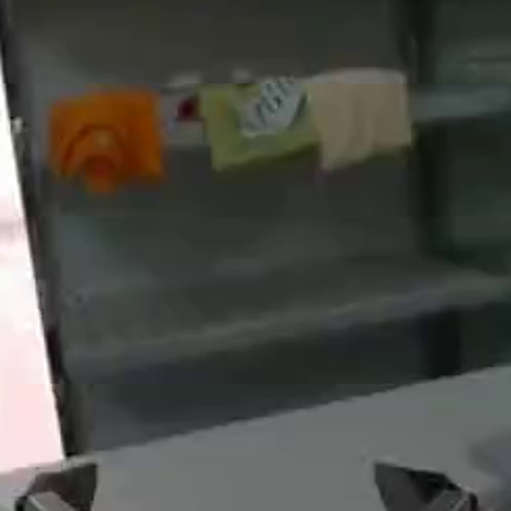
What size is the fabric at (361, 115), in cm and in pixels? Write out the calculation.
True size: about 15.9 cm
Edge pixels: (352, 70), (370, 157)
Size in the image = sqrt((370 - 352)^2 + (157 - 70)^2) = 89 px
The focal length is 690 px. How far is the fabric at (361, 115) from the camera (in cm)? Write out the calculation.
Depth = focal length * true size / size in the image = 690 * 15.9 / 89 = 123.3 cm
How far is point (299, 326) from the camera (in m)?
1.260
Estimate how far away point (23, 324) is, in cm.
174.1
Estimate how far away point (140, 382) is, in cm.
160.1
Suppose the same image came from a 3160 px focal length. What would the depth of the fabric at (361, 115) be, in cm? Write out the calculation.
Depth = focal length * true size / size in the image = 3160 * 15.9 / 89 = 564.5 cm
